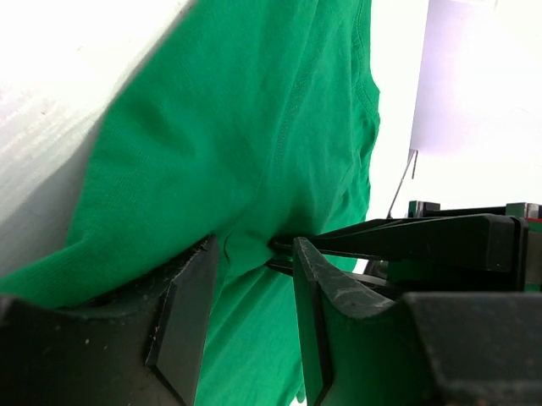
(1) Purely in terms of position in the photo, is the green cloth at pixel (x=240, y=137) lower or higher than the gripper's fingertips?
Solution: higher
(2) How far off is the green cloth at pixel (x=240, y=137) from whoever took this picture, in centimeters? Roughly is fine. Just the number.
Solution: 14
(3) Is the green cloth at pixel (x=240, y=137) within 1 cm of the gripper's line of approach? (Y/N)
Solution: N
